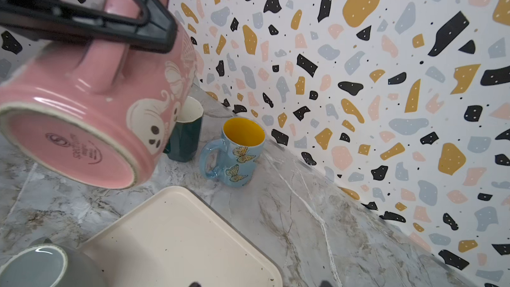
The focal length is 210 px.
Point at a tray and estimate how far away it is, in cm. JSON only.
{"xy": [171, 245], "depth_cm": 34.7}
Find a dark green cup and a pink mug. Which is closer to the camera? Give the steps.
Dark green cup: at (181, 147), depth ≈ 42.1 cm
Pink mug: at (86, 107), depth ≈ 11.0 cm
Compare the depths: 11.0 < 42.1
Closer to the camera: pink mug
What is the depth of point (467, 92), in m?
0.363
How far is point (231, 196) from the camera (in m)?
0.444
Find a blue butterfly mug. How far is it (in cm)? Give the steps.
Location: (238, 146)
Opposite edges: (220, 180), (243, 118)
Span in pixels = sqrt((243 - 220)^2 + (180 - 118)^2) = 66 px
Physical span ≈ 12.8 cm
Distance from the camera = focal length * physical span / span in pixels = 210 * 12.8 / 66 = 40.7 cm
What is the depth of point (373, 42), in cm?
40.1
